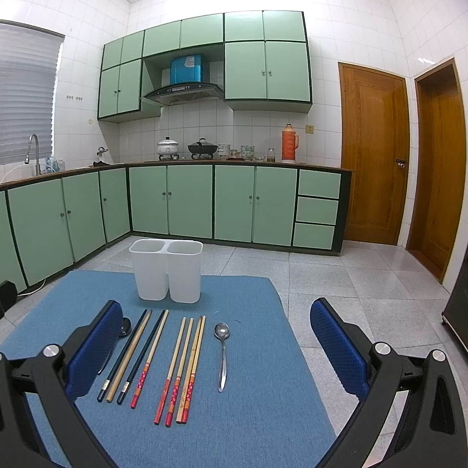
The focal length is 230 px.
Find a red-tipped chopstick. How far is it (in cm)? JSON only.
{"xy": [165, 392], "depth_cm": 26.4}
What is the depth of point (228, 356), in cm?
34.3
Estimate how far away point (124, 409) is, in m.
0.228
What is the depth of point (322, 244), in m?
1.922
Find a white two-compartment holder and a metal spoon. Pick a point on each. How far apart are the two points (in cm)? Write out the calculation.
White two-compartment holder: at (163, 264), depth ≈ 46.0 cm
Metal spoon: at (221, 330), depth ≈ 39.5 cm
Offset in the image plane ≈ 16.4 cm
Depth offset = 46.0 - 39.5 = 6.5 cm
Total distance = √(offset in the image plane² + depth offset²) = √(16.4² + 6.5²) = 17.6 cm
